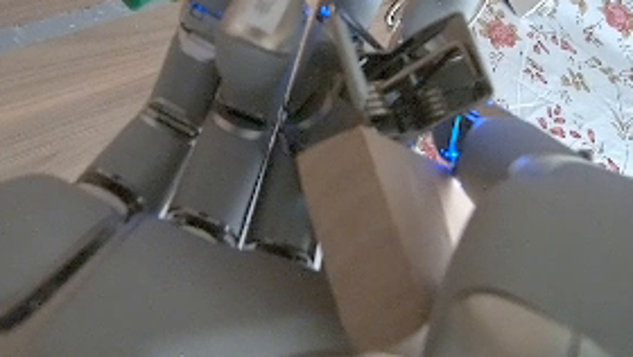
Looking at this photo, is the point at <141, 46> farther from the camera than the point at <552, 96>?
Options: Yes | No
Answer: No
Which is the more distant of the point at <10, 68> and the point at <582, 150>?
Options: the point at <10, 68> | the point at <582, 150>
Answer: the point at <582, 150>
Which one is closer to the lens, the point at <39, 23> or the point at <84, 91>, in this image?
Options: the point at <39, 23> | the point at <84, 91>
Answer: the point at <39, 23>
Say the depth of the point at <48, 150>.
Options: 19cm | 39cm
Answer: 39cm
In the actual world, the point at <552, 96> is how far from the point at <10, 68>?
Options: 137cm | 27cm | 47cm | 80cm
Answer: 80cm
